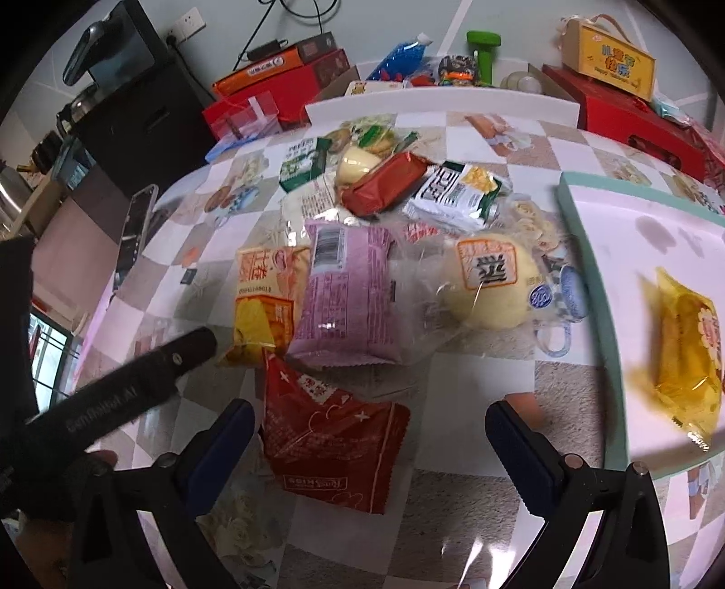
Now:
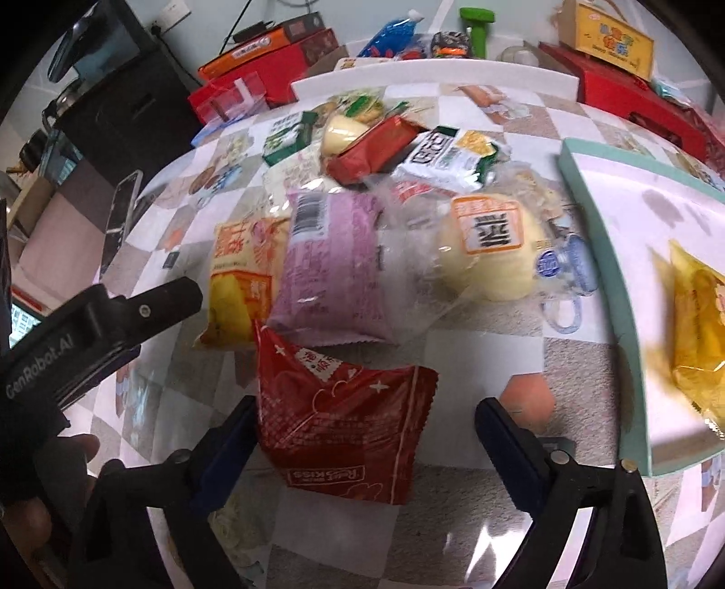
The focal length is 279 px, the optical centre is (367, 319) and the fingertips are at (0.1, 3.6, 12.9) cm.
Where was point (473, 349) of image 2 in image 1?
[472, 371]
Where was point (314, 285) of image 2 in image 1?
[335, 313]
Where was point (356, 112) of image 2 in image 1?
[369, 142]
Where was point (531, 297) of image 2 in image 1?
[525, 325]
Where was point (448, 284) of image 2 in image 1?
[452, 314]
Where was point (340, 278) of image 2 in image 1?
[357, 308]
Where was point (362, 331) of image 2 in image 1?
[375, 354]
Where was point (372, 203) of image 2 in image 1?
[385, 236]
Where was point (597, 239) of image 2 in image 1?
[588, 270]
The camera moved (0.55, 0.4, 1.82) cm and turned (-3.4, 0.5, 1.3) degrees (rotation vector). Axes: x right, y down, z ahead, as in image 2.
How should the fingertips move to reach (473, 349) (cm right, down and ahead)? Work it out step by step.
Same point in image 1: (472, 371)
Lens distortion: small
Corrected for the turn = (472, 371) rotated by (3.4, -0.5, -1.3) degrees = (469, 352)
Disparity in x = 469 − 473 = -4 px, too small to triangulate
Depth by eye ≈ 12.8 cm
Right of the camera ≈ 5.2 cm
Down from the camera ≈ 1.5 cm
Offset = (right, down, depth) − fingertips = (5.2, 1.5, 12.8) − (0.1, 3.6, 12.9) = (5.1, -2.1, -0.1) cm
Between the fingers? no
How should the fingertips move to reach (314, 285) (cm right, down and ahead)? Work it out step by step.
Same point in image 1: (335, 313)
Lens distortion: small
Corrected for the turn = (335, 313) rotated by (3.4, -0.5, -1.3) degrees = (332, 297)
Disparity in x = 332 − 314 = 18 px
Pixels from centre = 332 − 367 = -35 px
Depth = (focal length × move right − pixels from centre × move ahead) ÷ disparity = (279 × 0.55 − (-35) × 1.82) ÷ 18 = (153.45 − (-63.7)) ÷ 18 = 217.15 ÷ 18 = 12.1 cm
Right of the camera = (x − centre x) × depth ÷ focal length = (314 − 367) × 12.1 ÷ 279 = -2.3 cm
Down from the camera = (y − centre y) × depth ÷ focal length = (285 − 319) × 12.1 ÷ 279 = -1.5 cm
Offset = (right, down, depth) − fingertips = (-2.3, -1.5, 12.1) − (0.1, 3.6, 12.9) = (-2.4, -5.1, -0.8) cm
Between the fingers? no
